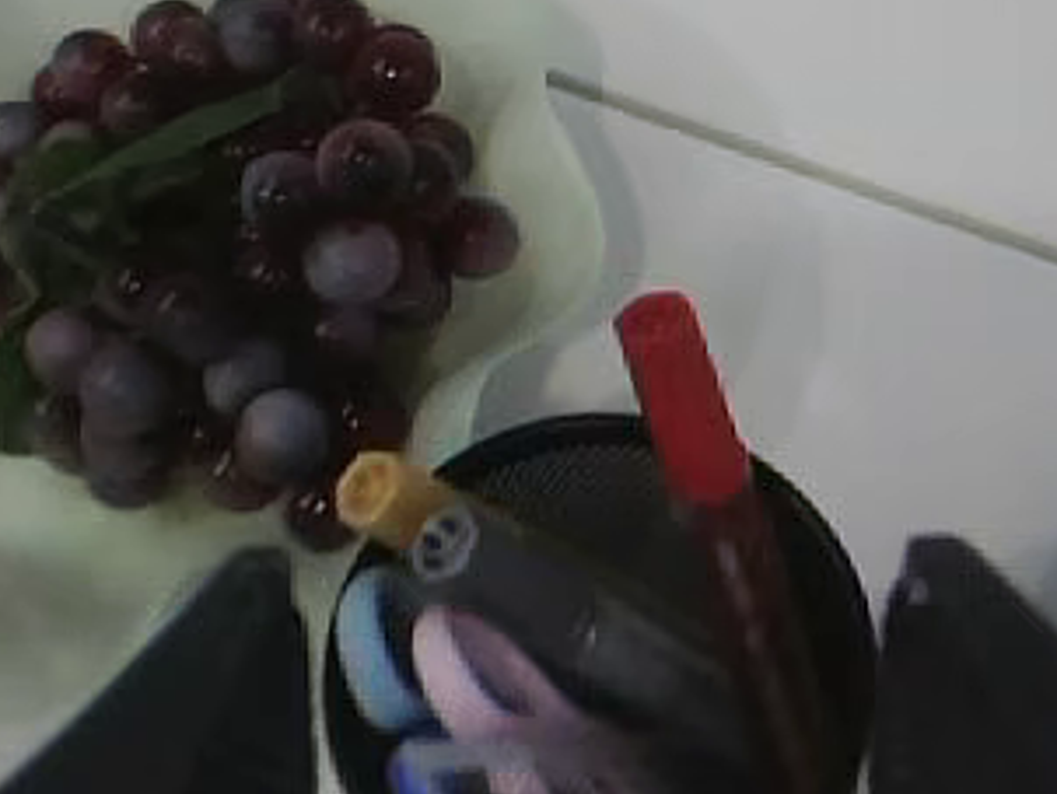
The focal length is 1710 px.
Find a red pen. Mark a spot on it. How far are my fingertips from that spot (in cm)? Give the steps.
Where the fingertips would meet: pixel (586, 590), depth ≈ 12.1 cm
Red pen: pixel (677, 383), depth ≈ 24.8 cm
Forward = object depth - fingertip depth = 24.8 - 12.1 = 12.7 cm
Right of the fingertips ≈ 1.2 cm
Down from the fingertips ≈ -0.3 cm
Straight-line distance = sqrt(forward^2 + right^2 + down^2) = sqrt(12.7^2 + 1.2^2 + (-0.3)^2) = 12.8 cm
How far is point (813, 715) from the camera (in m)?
0.26
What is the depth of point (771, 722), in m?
0.26
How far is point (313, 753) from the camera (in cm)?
11.8
